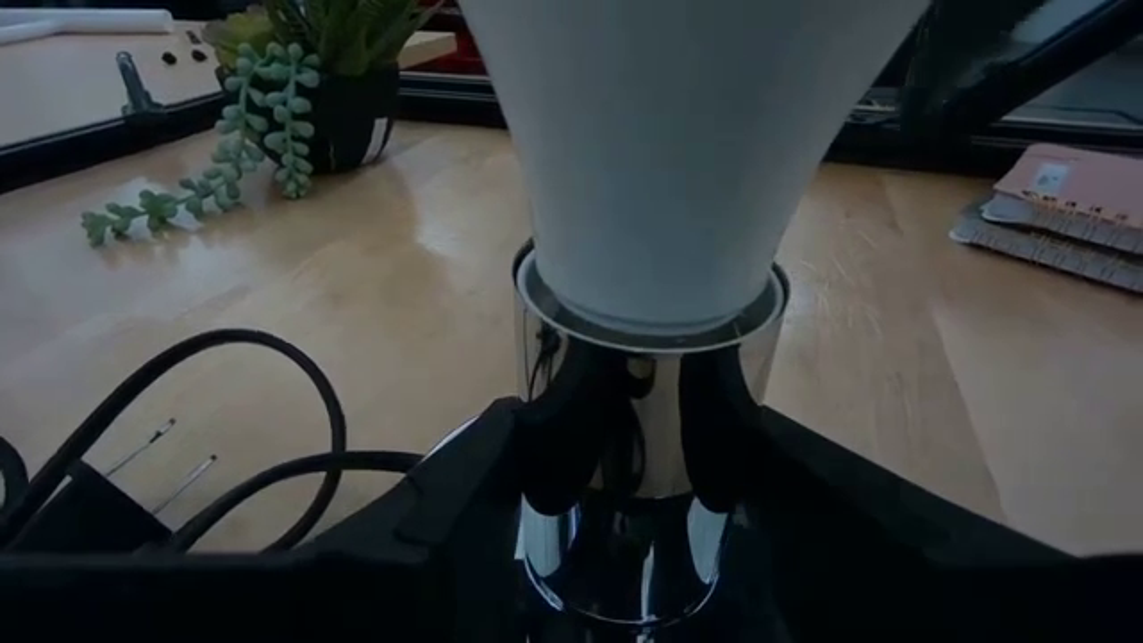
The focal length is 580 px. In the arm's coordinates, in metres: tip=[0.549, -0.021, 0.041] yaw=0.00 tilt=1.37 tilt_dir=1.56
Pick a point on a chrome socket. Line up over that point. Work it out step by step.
Chrome socket: pixel (649, 456)
Going straight down, the gripper lands at: (612, 568)
Error right in the image ~ 0.001 m
Error up in the image ~ -0.020 m, after correcting for the viewing angle (in raw pixels, the point is above the landing spot)
Image right, in the arm's axes = (cos(yaw), sin(yaw)) = (cos(0.00), sin(0.00)) = (1.000, 0.000)
Image up, in the arm's axes = (-sin(yaw), cos(yaw)) = (0.000, 1.000)
Move = error right * image right + error up * image up = 0.001 * (1.000, 0.000) + (-0.020) * (0.000, 1.000) = (0.001, -0.020) m
New position = tip + move = (0.549, -0.021) + (0.001, -0.020) = (0.550, -0.041) m
Length of the move = sqrt(0.001**2 + (-0.020)**2) = 0.02002 m
Already lined up (within 0.02 m)? 0.02002 >= 0.02, so no
